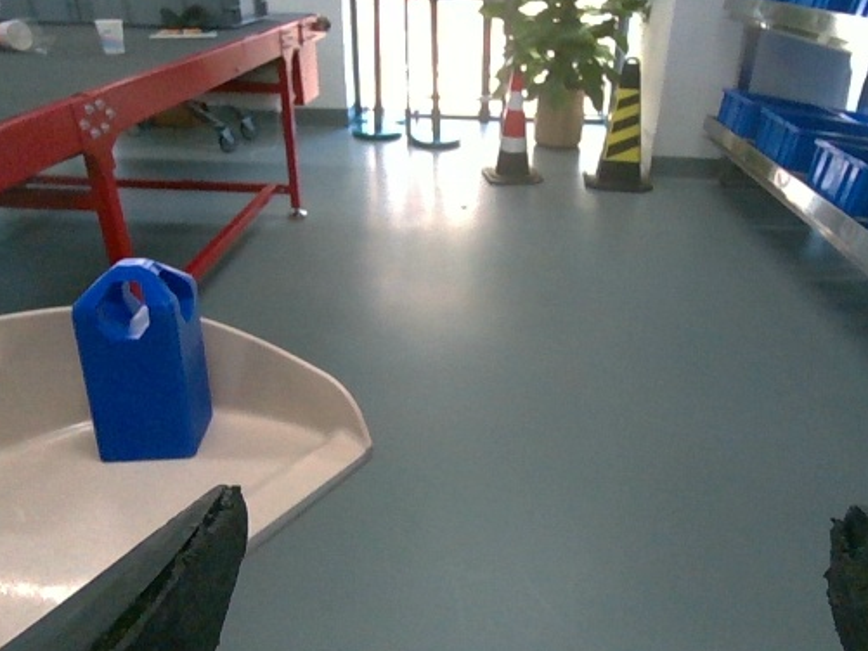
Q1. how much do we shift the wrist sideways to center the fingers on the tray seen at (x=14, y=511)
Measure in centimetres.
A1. 21.0 cm to the left

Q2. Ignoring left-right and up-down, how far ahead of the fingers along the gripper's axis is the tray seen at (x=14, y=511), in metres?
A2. ~0.135 m

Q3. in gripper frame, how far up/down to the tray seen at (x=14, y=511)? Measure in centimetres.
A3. 15.3 cm down

